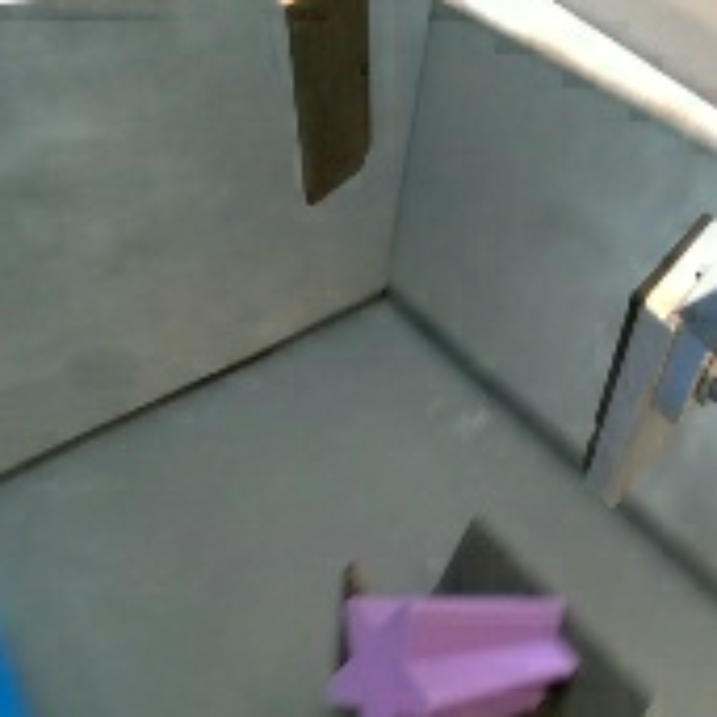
Straight-line distance, pixel x=303, y=6 to pixel x=35, y=392? A string stretched from pixel x=303, y=6 to pixel x=35, y=392 would measure 35.2 centimetres.
Pixel x=182, y=354 is further than pixel x=303, y=6 by how much? Subtracting the depth of pixel x=303, y=6 from that of pixel x=182, y=354 gives 34.2 centimetres.
Is pixel x=199, y=626 farther from the camera than pixel x=358, y=488? No.
Tell me the distance between the camera and pixel x=505, y=241. Pixel x=505, y=241 appears at a camera distance of 53.3 centimetres.
i need the depth for pixel x=144, y=316 Pixel x=144, y=316 has a depth from the camera of 46.2 centimetres.
